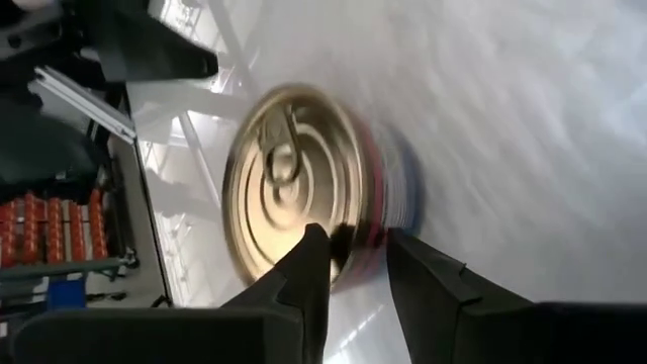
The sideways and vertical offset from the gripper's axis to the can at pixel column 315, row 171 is 0.6 inches left and 0.7 inches up.
